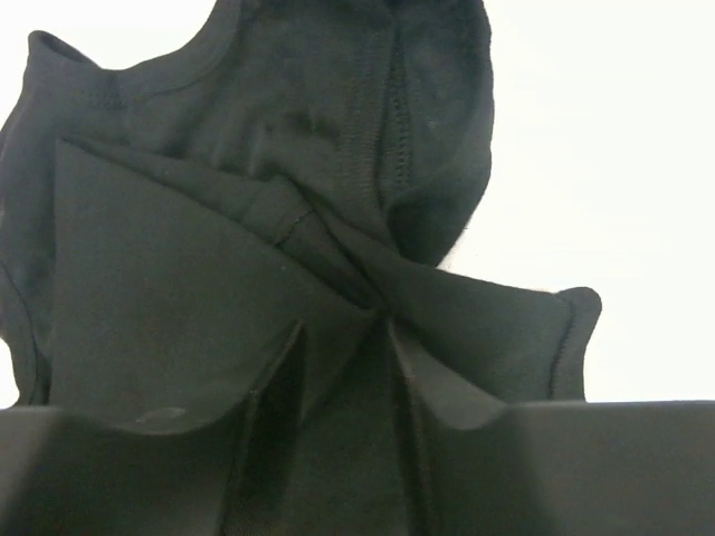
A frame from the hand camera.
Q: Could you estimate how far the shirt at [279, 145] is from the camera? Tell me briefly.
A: I'd say 16.0 cm.
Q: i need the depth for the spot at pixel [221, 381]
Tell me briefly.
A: 9.6 cm from the camera.
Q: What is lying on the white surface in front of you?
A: a dark crumpled garment
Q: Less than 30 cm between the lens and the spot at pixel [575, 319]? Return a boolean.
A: True
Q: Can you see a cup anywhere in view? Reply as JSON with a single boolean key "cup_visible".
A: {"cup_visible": false}
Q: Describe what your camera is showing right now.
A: A dark, greenish-black garment that looks like a shirt lies crumpled on a bright white surface, with my gripper's dark fingers blurred at the bottom of the view.
